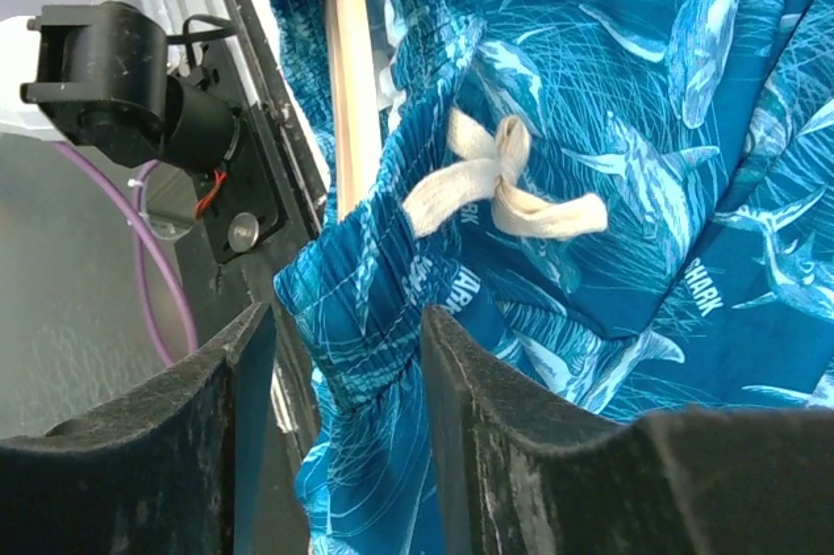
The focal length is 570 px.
The white drawstring bow is located six centimetres from the end effector's fingertips.
